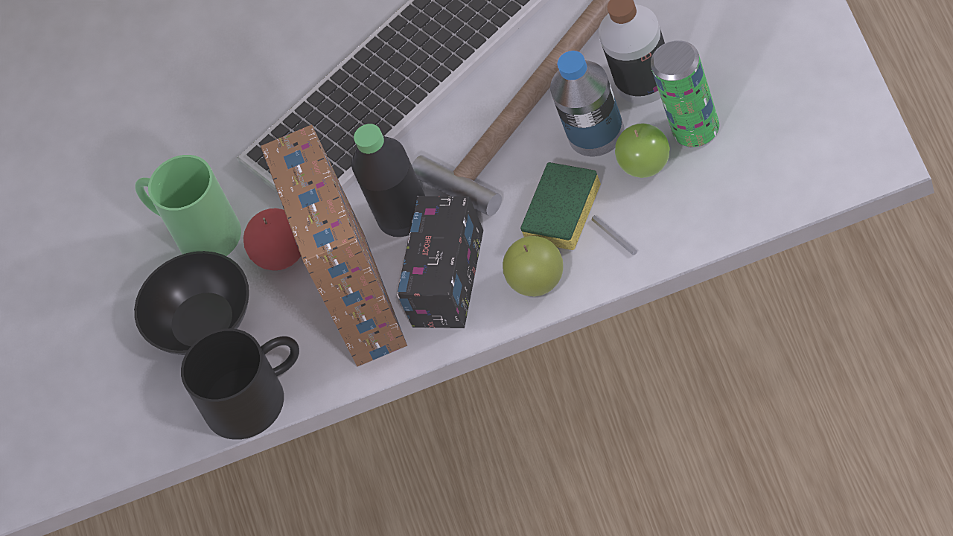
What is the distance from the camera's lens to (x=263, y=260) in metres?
3.607

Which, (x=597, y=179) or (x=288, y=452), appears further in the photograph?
(x=288, y=452)

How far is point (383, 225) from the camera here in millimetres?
3620

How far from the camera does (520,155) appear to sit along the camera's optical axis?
11.983 feet

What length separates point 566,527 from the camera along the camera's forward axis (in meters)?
4.271

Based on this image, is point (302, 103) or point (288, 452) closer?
point (302, 103)

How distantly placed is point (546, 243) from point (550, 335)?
101 millimetres

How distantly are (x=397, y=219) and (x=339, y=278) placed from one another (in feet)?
0.666

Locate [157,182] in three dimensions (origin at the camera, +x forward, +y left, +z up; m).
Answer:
(3.630, 0.354, 0.095)

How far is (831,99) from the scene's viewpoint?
3.594 metres

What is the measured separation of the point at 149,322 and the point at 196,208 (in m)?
0.140

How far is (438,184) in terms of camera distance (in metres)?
3.632

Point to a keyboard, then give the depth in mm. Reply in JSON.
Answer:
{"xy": [395, 76], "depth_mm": 3734}

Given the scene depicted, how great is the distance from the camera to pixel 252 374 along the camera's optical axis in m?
3.572

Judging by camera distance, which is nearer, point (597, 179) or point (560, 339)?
point (597, 179)

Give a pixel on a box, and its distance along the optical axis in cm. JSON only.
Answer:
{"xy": [333, 246], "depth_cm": 337.8}

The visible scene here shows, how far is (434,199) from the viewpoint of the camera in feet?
11.682

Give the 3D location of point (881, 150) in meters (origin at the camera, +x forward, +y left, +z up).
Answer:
(3.542, -0.439, 0.128)

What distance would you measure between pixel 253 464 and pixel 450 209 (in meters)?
0.989
